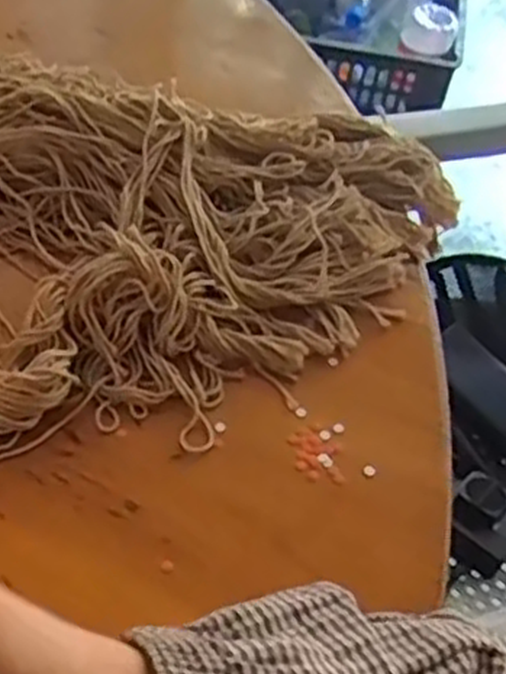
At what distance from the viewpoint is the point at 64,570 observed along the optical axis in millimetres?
371

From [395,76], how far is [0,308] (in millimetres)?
1179

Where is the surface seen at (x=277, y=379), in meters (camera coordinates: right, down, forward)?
(0.012, 0.022, 0.449)

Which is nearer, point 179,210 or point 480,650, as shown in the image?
point 480,650

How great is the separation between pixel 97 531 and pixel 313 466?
109 mm

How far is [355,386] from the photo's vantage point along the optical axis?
0.458 meters

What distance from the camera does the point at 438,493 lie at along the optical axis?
0.419 metres

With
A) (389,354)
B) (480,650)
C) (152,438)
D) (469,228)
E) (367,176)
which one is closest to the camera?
(480,650)

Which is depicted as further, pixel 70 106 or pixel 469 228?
pixel 469 228

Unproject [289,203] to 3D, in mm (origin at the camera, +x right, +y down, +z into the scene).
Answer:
(20, -75, 501)

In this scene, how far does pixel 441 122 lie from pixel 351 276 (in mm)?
557

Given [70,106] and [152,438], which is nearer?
[152,438]

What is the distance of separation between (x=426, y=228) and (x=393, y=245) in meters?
0.051

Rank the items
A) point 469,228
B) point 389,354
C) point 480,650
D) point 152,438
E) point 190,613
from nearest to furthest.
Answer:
point 480,650, point 190,613, point 152,438, point 389,354, point 469,228

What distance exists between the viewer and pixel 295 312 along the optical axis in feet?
1.550

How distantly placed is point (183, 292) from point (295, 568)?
15.2 cm

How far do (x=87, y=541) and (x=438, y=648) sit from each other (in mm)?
159

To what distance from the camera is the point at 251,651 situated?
10.76 inches

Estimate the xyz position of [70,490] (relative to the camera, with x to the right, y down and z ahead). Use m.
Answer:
(-0.086, 0.073, 0.398)

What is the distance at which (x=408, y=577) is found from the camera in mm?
388

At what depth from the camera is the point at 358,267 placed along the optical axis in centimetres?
48.8

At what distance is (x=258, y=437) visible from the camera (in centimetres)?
42.8

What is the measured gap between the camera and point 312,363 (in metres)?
0.458
